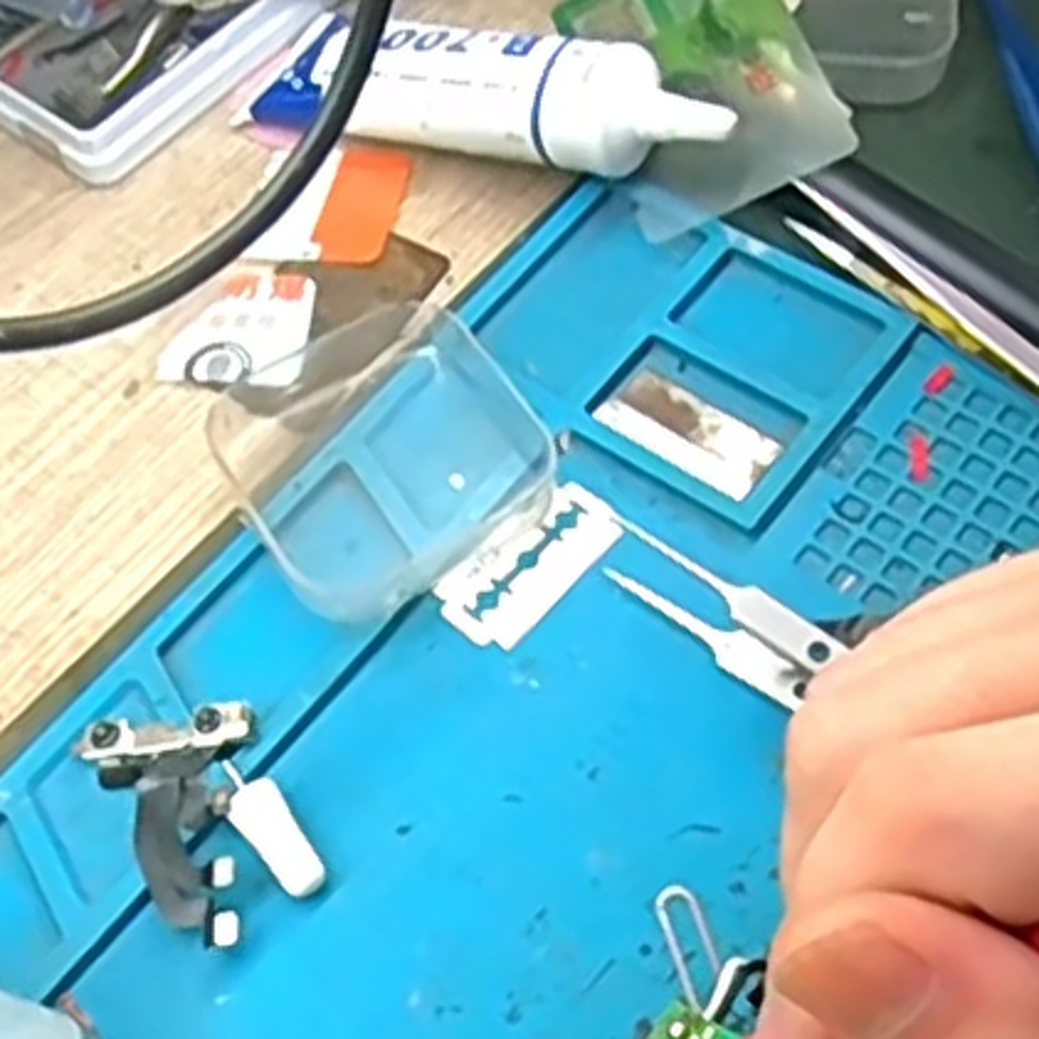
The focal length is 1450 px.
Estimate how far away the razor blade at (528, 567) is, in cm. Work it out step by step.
Endpoints: (458, 633), (600, 499)
True size ≈ 4.1 cm
Apparent size = sqrt((600 - 458)^2 + (633 - 499)^2) = 195 px
Distance from the camera = focal length * true size / apparent size = 1450 * 4.1 / 195 = 30.5 cm
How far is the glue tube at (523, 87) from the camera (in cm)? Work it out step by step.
Endpoints: (287, 59), (734, 130)
True size ≈ 11.3 cm
Apparent size = sqrt((734 - 287)^2 + (130 - 59)^2) = 453 px
Distance from the camera = focal length * true size / apparent size = 1450 * 11.3 / 453 = 36.2 cm
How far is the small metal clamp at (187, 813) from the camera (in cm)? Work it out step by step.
Endpoints: (110, 717), (232, 948)
True size ≈ 5.1 cm
Apparent size = sqrt((232 - 110)^2 + (948 - 717)^2) = 261 px
Distance from the camera = focal length * true size / apparent size = 1450 * 5.1 / 261 = 28.3 cm
